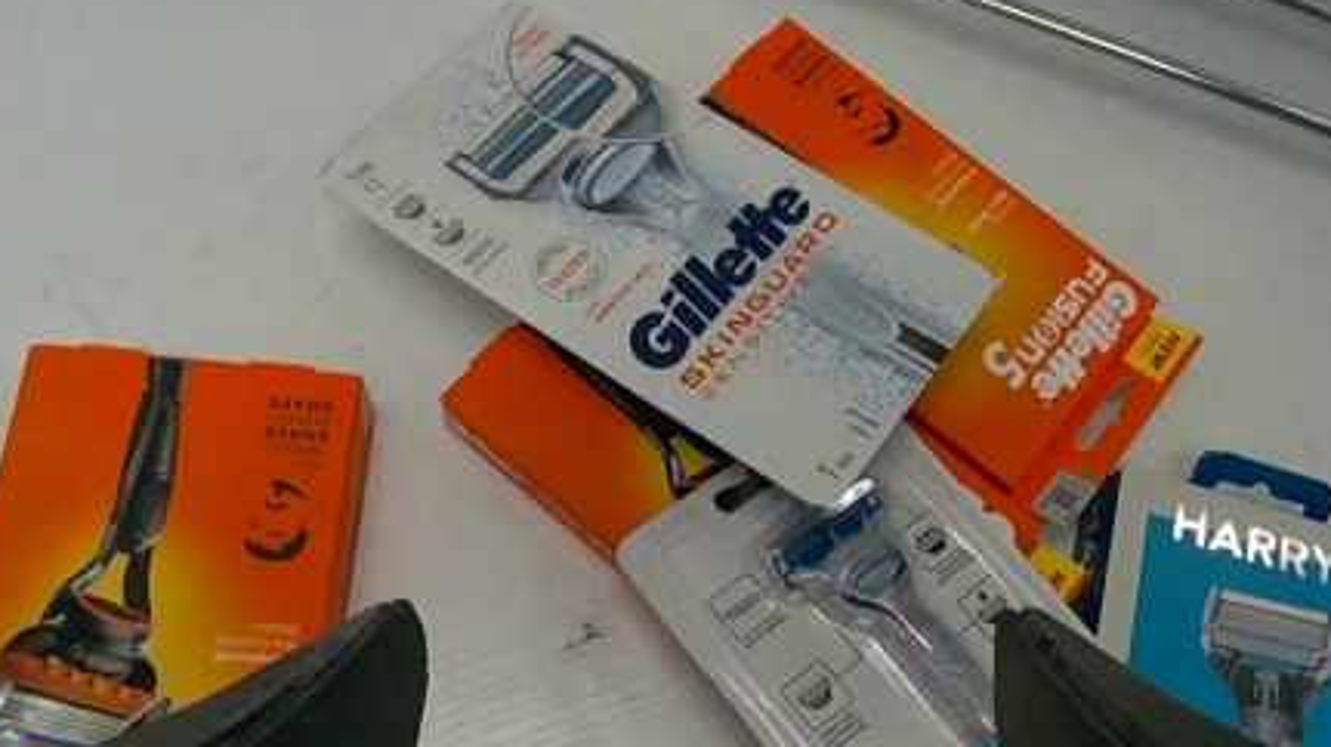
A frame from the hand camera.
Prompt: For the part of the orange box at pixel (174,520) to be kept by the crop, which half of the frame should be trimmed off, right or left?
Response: right

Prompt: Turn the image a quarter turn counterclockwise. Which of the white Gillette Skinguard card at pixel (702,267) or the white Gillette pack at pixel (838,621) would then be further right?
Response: the white Gillette pack

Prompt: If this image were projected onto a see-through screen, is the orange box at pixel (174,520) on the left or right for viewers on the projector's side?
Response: left

